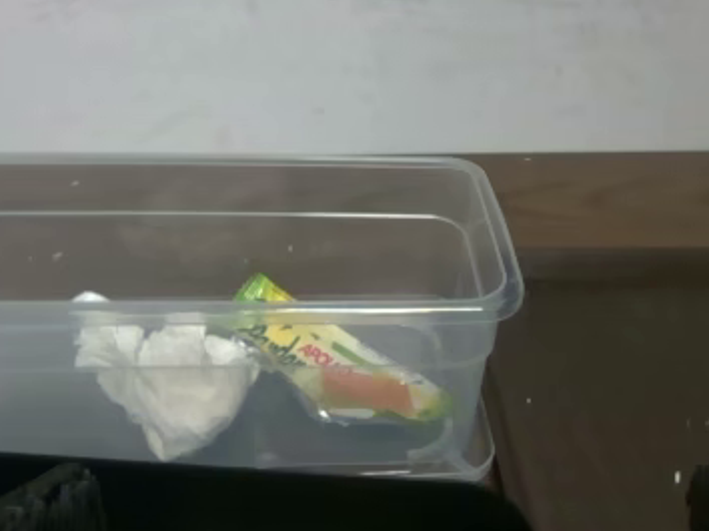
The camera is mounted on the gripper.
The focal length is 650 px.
1. I need to line up with the white tissue. How far sideways?
a: 8.5 centimetres right
b: 8.5 centimetres left
b: 8.5 centimetres left
2. how far ahead of the gripper tips is the white tissue along its axis
a: 14.1 centimetres
b: 8.5 centimetres
a: 14.1 centimetres
